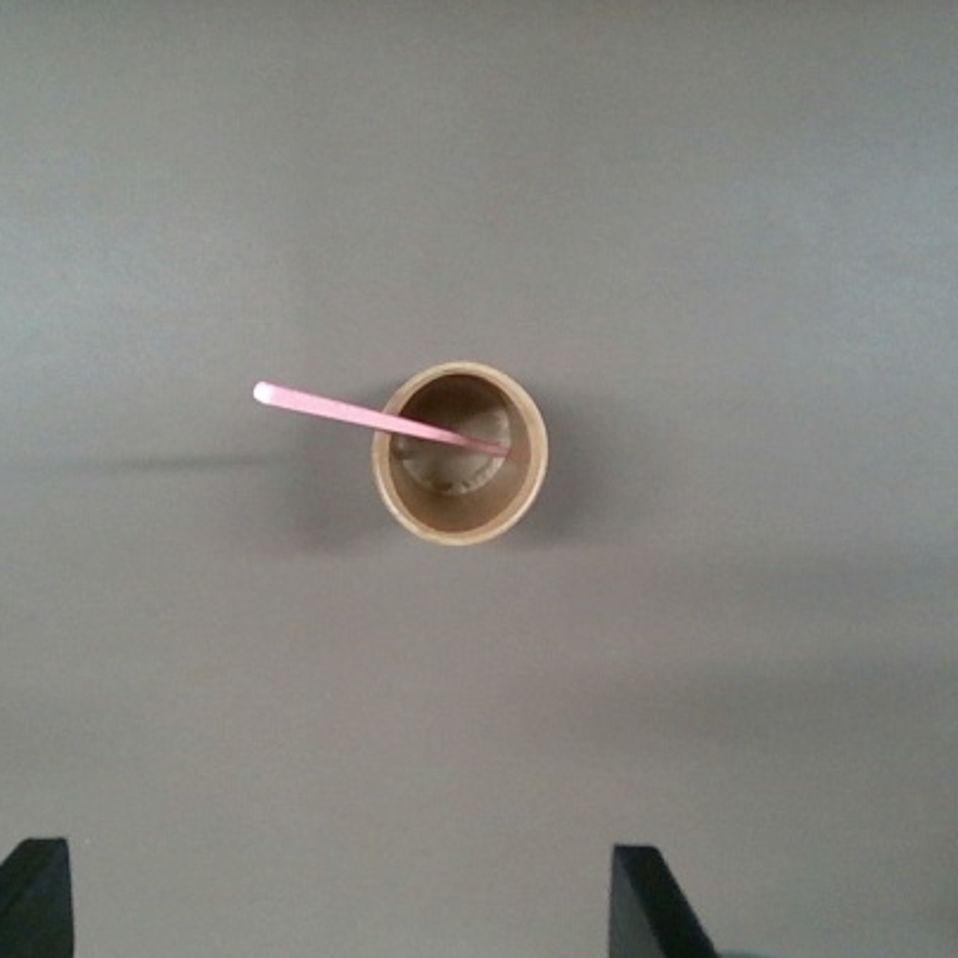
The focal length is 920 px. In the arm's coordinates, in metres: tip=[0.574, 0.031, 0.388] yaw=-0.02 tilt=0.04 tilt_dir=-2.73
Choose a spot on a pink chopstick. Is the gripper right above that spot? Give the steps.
Pink chopstick: at (380, 420)
Where the gripper would land: (407, 544)
Gap right in the picture ≈ -0.007 m
Gap up in the picture ≈ 0.075 m
Picture right, in the arm's axes = (cos(yaw), sin(yaw)) = (cos(-0.02), sin(-0.02)) = (1.000, -0.020)
Picture up, in the arm's axes = (-sin(yaw), cos(yaw)) = (0.020, 1.000)
Move = gap right × picture right + gap up × picture up = -0.007 × (1.000, -0.020) + 0.075 × (0.020, 1.000) = (-0.005, 0.075) m
Goal = tip + move = (0.574, 0.031) + (-0.005, 0.075) = (0.569, 0.106) m
Length of the move = √((-0.005)² + 0.075²) = 0.075 m
Lined up (within 0.02 m)? 0.075 ≥ 0.02, so no
